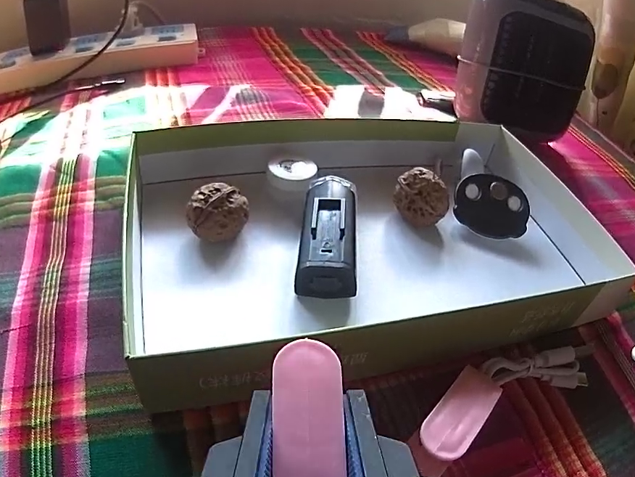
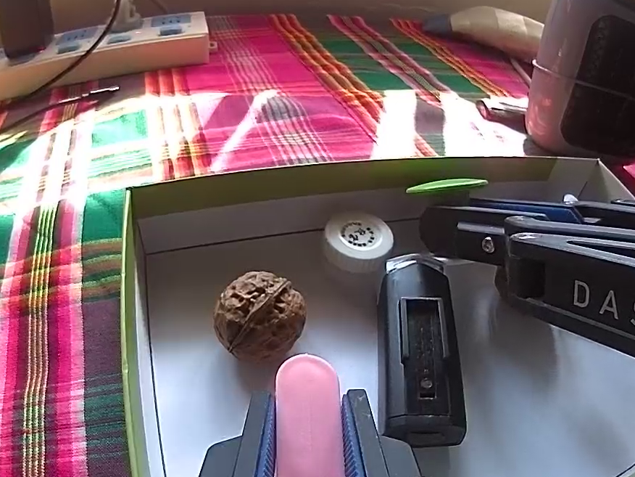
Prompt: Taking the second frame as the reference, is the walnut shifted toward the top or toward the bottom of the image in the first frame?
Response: Toward the top

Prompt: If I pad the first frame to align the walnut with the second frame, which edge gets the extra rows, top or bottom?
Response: Top

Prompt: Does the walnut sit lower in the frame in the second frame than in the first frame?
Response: Yes

